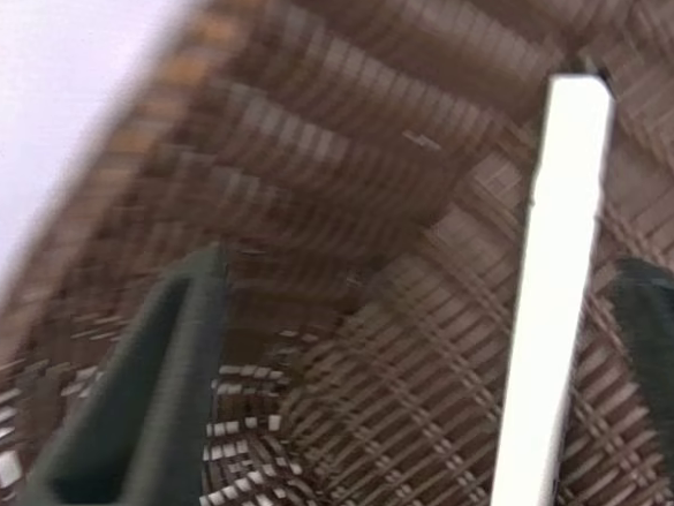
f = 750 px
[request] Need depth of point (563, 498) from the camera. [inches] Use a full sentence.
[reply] Along the camera's viewing axis, point (563, 498) is 7.9 inches out.
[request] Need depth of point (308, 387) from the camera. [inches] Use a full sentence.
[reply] Along the camera's viewing axis, point (308, 387) is 9.9 inches out.
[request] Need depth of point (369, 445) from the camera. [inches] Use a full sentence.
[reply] Along the camera's viewing axis, point (369, 445) is 9.4 inches out.
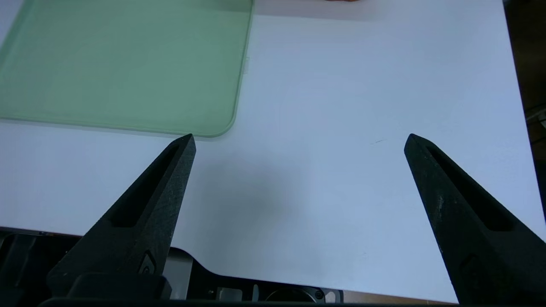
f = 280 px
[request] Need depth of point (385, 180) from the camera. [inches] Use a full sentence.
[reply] Along the camera's viewing axis, point (385, 180) is 14.0 inches out.
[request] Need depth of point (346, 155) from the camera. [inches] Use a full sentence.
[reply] Along the camera's viewing axis, point (346, 155) is 14.4 inches out.
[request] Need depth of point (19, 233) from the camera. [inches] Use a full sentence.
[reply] Along the camera's viewing axis, point (19, 233) is 13.6 inches out.
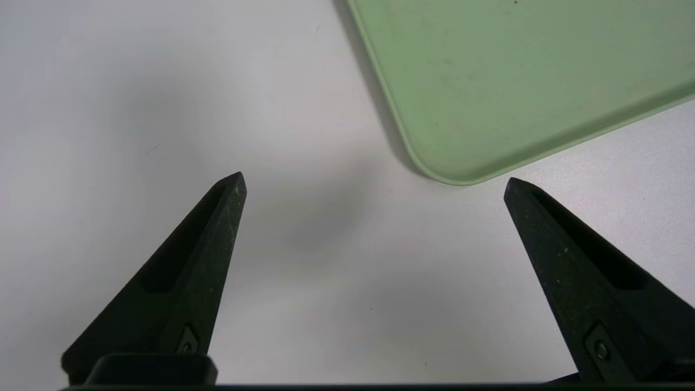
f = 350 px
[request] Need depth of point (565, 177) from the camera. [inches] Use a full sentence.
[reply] Along the camera's viewing axis, point (565, 177) is 8.3 inches out.
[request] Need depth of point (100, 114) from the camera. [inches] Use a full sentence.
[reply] Along the camera's viewing axis, point (100, 114) is 8.8 inches out.
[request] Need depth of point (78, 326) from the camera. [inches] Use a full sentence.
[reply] Along the camera's viewing axis, point (78, 326) is 9.6 inches out.
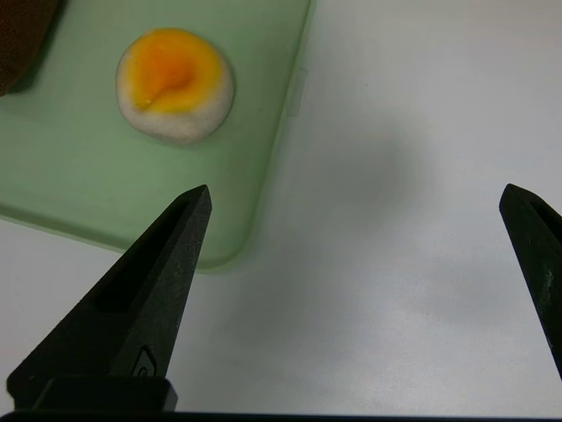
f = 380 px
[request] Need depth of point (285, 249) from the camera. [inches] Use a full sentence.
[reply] Along the camera's viewing axis, point (285, 249) is 9.4 inches out.
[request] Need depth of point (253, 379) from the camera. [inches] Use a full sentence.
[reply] Along the camera's viewing axis, point (253, 379) is 9.5 inches out.
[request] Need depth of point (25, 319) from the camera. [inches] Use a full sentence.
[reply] Along the camera's viewing axis, point (25, 319) is 10.6 inches out.
